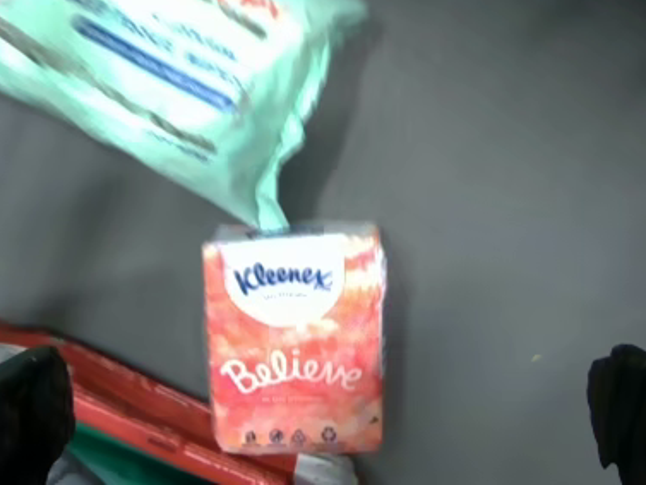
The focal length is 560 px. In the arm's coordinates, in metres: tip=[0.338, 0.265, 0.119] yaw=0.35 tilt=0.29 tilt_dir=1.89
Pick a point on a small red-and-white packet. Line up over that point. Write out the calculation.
Small red-and-white packet: pixel (297, 281)
Going straight down, the gripper lands at: (334, 249)
Offset right in the image ≈ -0.011 m
Offset up in the image ≈ -0.010 m
Image right, in the arm's axes = (cos(yaw), sin(yaw)) = (cos(0.35), sin(0.35)) = (0.939, 0.343)
Image up, in the arm's axes = (-sin(yaw), cos(yaw)) = (-0.343, 0.939)
Move = offset right × image right + offset up × image up = -0.011 × (0.939, 0.343) + (-0.010) × (-0.343, 0.939) = (-0.007, -0.013) m
Goal = tip + move = (0.338, 0.265) + (-0.007, -0.013) = (0.331, 0.252) m
Length of the move = √((-0.007)² + (-0.013)²) = 0.015 m
Lined up before the move (within 0.02 m)? 0.015 < 0.02, so yes
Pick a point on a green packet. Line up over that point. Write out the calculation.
Green packet: pixel (107, 7)
Going straight down, the gripper lands at: (334, 249)
Offset right in the image ≈ -0.062 m
Offset up in the image ≈ 0.069 m
Image right, in the arm's axes = (cos(yaw), sin(yaw)) = (cos(0.35), sin(0.35)) = (0.939, 0.343)
Image up, in the arm's axes = (-sin(yaw), cos(yaw)) = (-0.343, 0.939)
Move = offset right × image right + offset up × image up = -0.062 × (0.939, 0.343) + 0.069 × (-0.343, 0.939) = (-0.082, 0.044) m
Goal = tip + move = (0.338, 0.265) + (-0.082, 0.044) = (0.256, 0.309) m
Length of the move = √((-0.082)² + 0.044²) = 0.093 m
Lined up before the move (within 0.02 m)? 0.093 ≥ 0.02, so no
